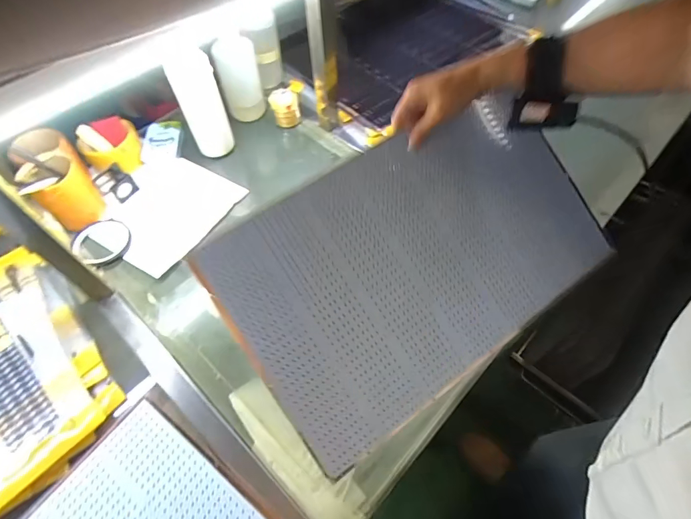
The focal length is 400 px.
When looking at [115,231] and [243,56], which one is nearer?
[115,231]

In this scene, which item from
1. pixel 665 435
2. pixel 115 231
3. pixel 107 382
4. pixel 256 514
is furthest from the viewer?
pixel 115 231

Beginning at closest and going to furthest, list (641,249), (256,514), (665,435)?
(665,435)
(256,514)
(641,249)

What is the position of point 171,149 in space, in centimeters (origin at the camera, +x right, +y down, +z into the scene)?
(-32.3, -20.4, 73.5)

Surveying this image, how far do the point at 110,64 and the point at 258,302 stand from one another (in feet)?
1.582

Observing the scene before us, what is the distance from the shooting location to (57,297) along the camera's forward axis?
58.7cm

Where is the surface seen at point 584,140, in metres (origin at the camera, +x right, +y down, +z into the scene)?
(0.372, -0.185, 0.617)

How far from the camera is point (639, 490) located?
25.8 centimetres

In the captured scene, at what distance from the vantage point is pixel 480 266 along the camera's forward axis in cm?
52.7

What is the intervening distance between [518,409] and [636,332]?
0.362 metres

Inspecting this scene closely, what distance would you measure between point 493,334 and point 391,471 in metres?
0.213

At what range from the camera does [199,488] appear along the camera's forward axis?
1.492 feet

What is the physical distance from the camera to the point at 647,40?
14.54 inches

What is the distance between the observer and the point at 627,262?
112.0 centimetres

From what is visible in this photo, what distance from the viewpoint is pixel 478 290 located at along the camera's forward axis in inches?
20.58

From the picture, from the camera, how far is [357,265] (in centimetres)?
48.6

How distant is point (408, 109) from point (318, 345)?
313 mm

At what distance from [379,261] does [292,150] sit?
38.8 centimetres

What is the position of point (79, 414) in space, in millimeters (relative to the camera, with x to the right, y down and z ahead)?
(-331, 193, 491)

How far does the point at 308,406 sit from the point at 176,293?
286mm

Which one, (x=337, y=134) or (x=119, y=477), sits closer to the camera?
(x=119, y=477)

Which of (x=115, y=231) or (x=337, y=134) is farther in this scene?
(x=337, y=134)

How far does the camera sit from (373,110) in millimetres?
805
